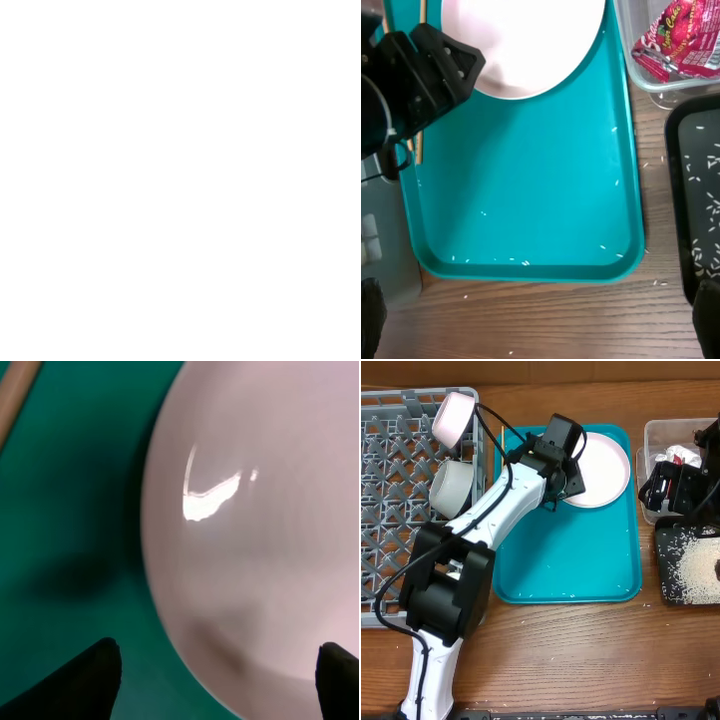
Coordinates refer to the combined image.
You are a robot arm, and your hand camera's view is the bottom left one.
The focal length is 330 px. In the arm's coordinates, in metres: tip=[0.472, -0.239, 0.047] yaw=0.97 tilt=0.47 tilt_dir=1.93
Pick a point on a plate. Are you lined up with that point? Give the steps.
Plate: at (329, 511)
Where the gripper would land: (193, 619)
Gap right in the image ≈ 0.064 m
Gap up in the image ≈ 0.044 m
Image right, in the arm's axes = (cos(yaw), sin(yaw)) = (cos(0.97), sin(0.97)) = (0.565, 0.825)
Image up, in the arm's axes = (-sin(yaw), cos(yaw)) = (-0.825, 0.565)
Move = gap right × image right + gap up × image up = 0.064 × (0.565, 0.825) + 0.044 × (-0.825, 0.565) = (0.000, 0.078) m
Goal = tip + move = (0.472, -0.239) + (0.000, 0.078) = (0.472, -0.161) m
Distance to move = √(0.000² + 0.078²) = 0.078 m
Lined up (within 0.02 m)? 0.078 ≥ 0.02, so no
